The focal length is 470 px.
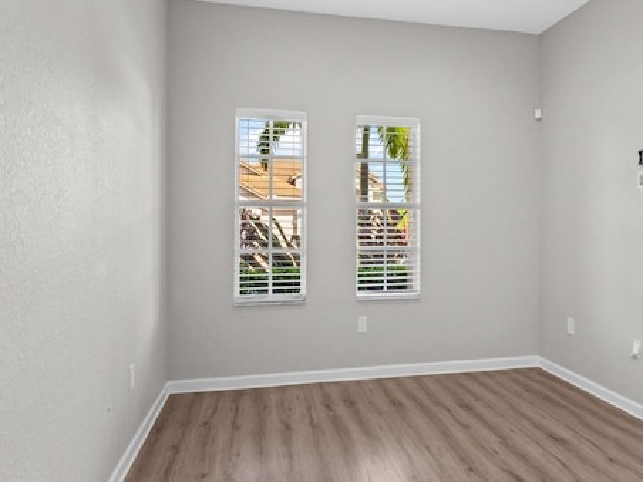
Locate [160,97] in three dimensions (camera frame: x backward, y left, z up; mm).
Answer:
(-3336, 1129, 1016)

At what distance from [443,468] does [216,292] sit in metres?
2.08

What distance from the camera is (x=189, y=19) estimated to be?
363 cm

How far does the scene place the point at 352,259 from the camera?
3.90 meters

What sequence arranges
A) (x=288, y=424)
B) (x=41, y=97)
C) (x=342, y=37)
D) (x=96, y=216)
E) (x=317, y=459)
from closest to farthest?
(x=41, y=97)
(x=96, y=216)
(x=317, y=459)
(x=288, y=424)
(x=342, y=37)

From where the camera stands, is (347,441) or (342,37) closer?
(347,441)

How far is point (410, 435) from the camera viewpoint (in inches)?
113

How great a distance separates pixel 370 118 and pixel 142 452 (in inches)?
112

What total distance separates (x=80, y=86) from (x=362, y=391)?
2.78m

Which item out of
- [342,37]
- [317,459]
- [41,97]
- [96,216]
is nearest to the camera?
[41,97]

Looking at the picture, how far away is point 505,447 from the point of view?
269 cm

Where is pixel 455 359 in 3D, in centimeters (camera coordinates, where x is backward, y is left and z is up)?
(-407, -118, -103)

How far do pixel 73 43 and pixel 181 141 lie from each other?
1.88 m

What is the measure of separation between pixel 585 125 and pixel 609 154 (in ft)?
1.21

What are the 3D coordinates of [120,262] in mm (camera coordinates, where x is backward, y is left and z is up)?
(-2428, 998, -102)

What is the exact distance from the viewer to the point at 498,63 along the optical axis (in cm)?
403

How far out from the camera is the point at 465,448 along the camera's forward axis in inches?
106

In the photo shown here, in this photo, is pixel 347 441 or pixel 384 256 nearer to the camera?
pixel 347 441

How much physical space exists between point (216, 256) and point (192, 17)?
187 centimetres

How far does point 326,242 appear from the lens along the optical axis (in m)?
3.86

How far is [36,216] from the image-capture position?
155 centimetres

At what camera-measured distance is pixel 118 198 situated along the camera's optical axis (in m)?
2.40
